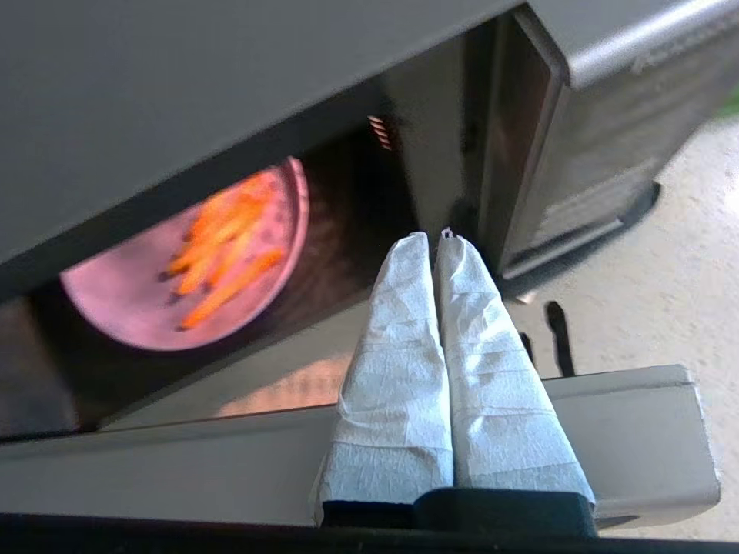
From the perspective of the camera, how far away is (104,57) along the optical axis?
0.554ft

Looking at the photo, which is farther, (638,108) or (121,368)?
(121,368)

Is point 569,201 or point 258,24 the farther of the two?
point 569,201

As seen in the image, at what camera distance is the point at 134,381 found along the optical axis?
41.4 cm

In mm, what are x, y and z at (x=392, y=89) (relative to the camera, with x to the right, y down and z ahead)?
(7, -59, 157)

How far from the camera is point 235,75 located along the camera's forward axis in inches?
6.13

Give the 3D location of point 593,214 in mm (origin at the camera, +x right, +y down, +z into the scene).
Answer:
(142, -40, 308)

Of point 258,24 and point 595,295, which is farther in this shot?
point 595,295

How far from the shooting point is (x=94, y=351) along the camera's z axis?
0.418 metres

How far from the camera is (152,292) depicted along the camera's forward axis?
404mm

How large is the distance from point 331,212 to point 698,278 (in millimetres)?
294

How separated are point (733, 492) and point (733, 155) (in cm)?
26.4

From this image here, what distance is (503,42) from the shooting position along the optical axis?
155mm

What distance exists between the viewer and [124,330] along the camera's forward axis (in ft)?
1.283

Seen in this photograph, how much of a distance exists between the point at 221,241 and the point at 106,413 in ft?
0.581

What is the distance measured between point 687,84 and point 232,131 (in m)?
0.163

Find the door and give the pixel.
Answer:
(272, 455)

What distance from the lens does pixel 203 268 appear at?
402mm
